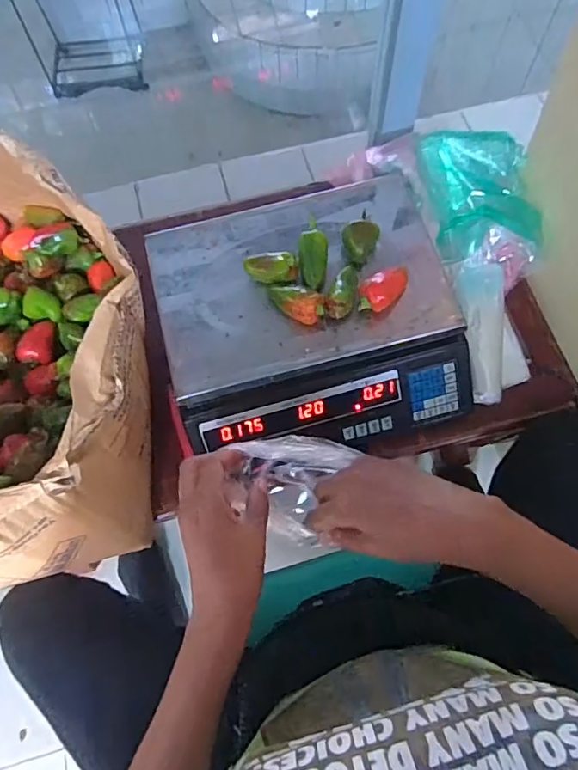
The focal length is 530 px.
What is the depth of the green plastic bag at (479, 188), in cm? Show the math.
Endpoints: (464, 131), (464, 259)
Physical size ≈ 16.8 cm
Size in the image = 259 − 131 = 128 px
Depth = focal length × physical size ÷ size in the image = 530 × 16.8 ÷ 128 = 69.6 cm
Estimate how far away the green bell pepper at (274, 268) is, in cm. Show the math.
Endpoints: (244, 270), (298, 264)
Physical size ≈ 6.3 cm
Size in the image = √((298 − 244)² + (270 − 264)²) = 54 px
Depth = focal length × physical size ÷ size in the image = 530 × 6.3 ÷ 54 = 61.8 cm
